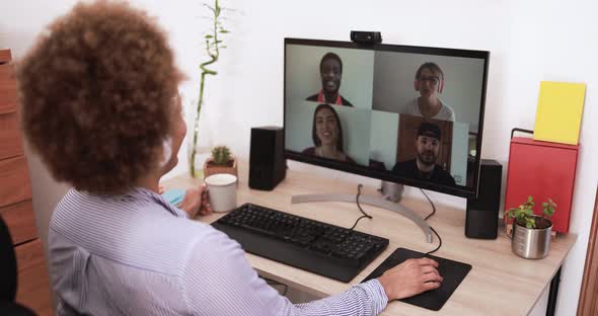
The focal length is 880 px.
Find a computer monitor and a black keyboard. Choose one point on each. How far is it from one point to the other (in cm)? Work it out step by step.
Computer monitor: pixel (387, 111), depth ≈ 256.9 cm
Black keyboard: pixel (301, 240), depth ≈ 246.2 cm
Gap in the image plane ≈ 44.6 cm
Depth gap = 256.9 − 246.2 = 10.7 cm
Total distance = √(gap in the image plane² + depth gap²) = √(44.6² + 10.7²) = 45.9 cm
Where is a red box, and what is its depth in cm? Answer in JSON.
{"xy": [541, 176], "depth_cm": 250.2}
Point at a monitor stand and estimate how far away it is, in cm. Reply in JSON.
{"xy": [369, 202], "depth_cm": 275.3}
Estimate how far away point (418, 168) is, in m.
2.561
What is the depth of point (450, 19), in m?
2.669
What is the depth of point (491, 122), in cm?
266.1
